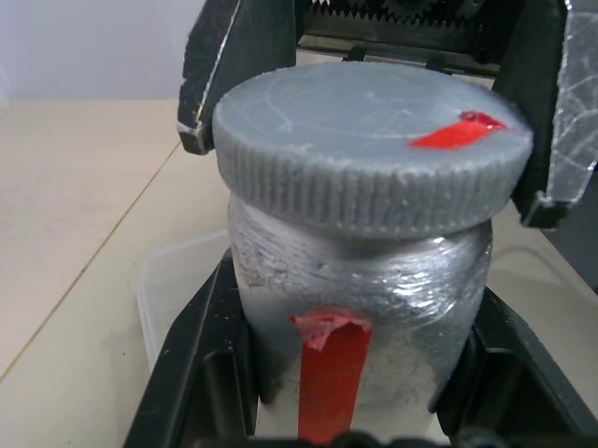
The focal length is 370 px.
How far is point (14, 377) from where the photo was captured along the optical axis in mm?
209

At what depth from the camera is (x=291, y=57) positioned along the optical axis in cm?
9.1

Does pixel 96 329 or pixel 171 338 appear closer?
pixel 171 338

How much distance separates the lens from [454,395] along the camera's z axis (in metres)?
0.066

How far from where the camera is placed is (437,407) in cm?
7.0

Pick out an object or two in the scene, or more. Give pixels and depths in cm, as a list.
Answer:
- silver-grey jar (374, 290): 5.1 cm

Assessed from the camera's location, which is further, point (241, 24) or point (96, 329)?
point (96, 329)

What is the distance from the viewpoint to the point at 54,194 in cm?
37.0

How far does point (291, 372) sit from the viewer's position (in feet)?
0.201

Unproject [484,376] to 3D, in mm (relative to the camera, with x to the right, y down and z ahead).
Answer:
(31, 26, 61)

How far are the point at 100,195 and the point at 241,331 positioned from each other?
364 mm

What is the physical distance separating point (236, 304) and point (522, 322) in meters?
0.052

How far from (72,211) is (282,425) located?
351 mm

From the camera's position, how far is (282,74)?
64mm

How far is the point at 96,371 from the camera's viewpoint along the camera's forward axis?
0.689ft

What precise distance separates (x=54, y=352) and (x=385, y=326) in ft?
0.792

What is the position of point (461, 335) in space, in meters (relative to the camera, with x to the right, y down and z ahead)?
(0.026, 0.018, 0.059)

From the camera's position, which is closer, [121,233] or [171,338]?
[171,338]
